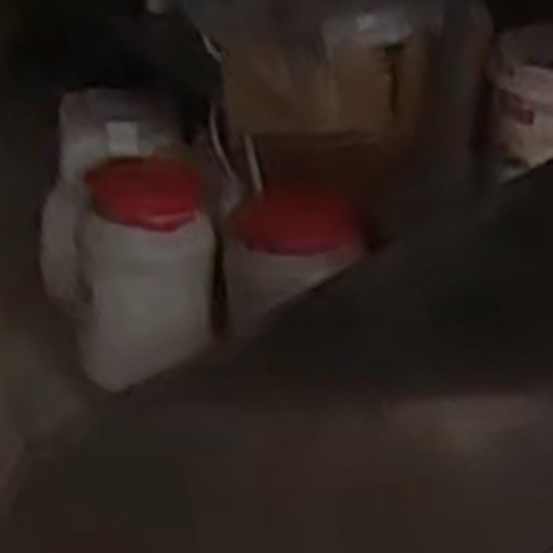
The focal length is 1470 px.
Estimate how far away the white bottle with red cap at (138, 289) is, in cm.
156.2
